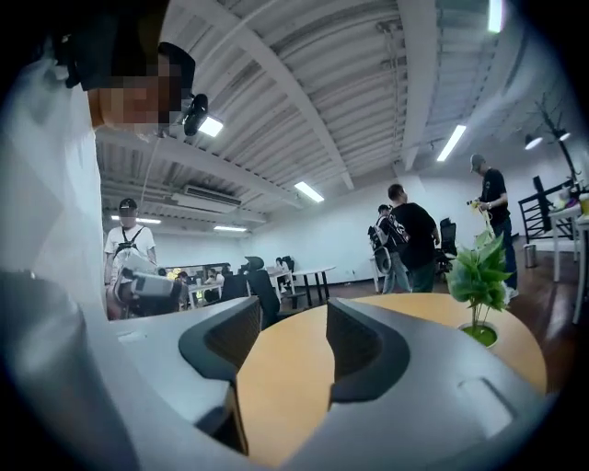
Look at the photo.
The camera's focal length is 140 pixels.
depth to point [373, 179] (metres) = 3.736
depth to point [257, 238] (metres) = 6.127
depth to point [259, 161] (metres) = 2.652
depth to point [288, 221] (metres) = 5.313
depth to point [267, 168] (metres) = 2.952
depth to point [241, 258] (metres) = 5.898
